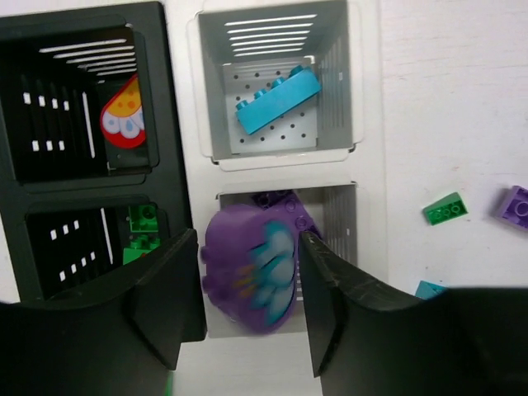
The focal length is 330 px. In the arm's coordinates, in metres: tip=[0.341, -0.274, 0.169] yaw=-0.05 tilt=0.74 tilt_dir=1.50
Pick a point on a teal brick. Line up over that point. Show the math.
Teal brick: at (277, 99)
Spot straight below the gripper: (246, 237)
Offset right in the image ≈ 0.021 m
Offset up in the image ≈ 0.078 m
Image right, in the arm's axes = (cos(yaw), sin(yaw)) = (cos(-0.05), sin(-0.05)) = (0.999, -0.050)
Image up, in the arm's axes = (-sin(yaw), cos(yaw)) = (0.050, 0.999)
Move = offset right × image right + offset up × image up = 0.021 × (0.999, -0.050) + 0.078 × (0.050, 0.999) = (0.025, 0.077) m
Goal = tip + move = (0.341, -0.274) + (0.025, 0.077) = (0.366, -0.197) m
Length of the move = √(0.025² + 0.077²) = 0.081 m
Lined up to begin with (within 0.02 m)? 0.081 ≥ 0.02, so no
